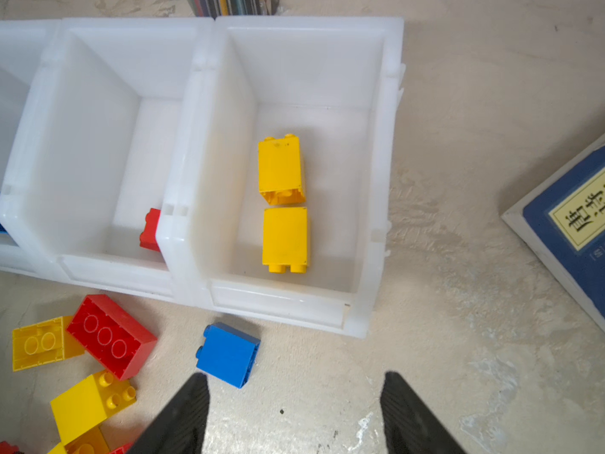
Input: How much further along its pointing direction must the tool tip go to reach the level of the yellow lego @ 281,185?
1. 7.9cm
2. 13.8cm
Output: 2
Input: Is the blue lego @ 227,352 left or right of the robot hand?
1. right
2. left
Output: 2
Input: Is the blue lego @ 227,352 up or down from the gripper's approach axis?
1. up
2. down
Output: 2
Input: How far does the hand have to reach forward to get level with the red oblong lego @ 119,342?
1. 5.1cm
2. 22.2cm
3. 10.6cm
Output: 3
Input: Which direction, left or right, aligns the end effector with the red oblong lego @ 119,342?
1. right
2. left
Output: 2
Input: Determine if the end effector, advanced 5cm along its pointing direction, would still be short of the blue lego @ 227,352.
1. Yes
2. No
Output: 1
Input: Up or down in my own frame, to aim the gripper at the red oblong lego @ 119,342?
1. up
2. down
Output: 2
